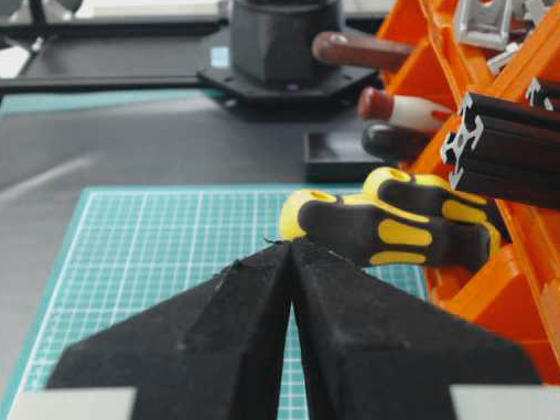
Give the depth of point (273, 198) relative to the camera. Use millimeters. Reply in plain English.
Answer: About 598mm from the camera.
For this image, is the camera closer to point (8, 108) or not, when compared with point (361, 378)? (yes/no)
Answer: no
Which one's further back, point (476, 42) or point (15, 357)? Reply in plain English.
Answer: It would be point (15, 357).
